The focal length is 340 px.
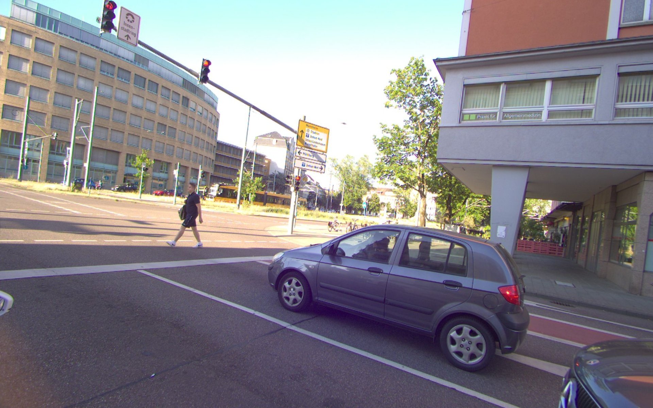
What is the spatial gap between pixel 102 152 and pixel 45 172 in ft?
29.3

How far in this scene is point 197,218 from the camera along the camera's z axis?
30.1 feet

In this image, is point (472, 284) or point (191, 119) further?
point (191, 119)

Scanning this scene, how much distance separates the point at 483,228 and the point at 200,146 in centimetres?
6678

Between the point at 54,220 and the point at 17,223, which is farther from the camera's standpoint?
the point at 54,220

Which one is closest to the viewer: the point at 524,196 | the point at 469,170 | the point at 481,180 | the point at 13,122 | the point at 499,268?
the point at 499,268

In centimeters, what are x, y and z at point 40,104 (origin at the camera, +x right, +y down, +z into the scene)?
(-4374, -1586, 5111)

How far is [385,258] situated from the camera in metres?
4.68

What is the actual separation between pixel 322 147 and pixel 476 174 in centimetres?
807

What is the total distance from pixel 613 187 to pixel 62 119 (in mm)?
68166

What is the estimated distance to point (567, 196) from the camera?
19.8 meters

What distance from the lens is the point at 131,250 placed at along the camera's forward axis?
772 centimetres

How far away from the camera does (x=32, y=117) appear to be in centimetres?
5074

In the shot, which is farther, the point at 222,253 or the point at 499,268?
the point at 222,253

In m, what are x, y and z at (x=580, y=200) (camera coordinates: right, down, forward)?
(15.74, -0.79, 20.96)

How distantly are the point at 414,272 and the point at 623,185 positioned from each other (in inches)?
575

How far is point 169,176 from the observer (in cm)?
7069

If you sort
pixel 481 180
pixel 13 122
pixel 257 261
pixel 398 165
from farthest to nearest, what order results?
pixel 13 122
pixel 398 165
pixel 481 180
pixel 257 261

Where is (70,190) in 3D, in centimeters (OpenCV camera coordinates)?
(-2085, -174, 2719)

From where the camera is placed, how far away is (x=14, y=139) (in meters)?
50.0

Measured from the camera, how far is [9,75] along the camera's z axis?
4857 centimetres

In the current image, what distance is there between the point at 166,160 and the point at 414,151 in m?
58.4

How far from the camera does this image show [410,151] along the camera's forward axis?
26.2 meters
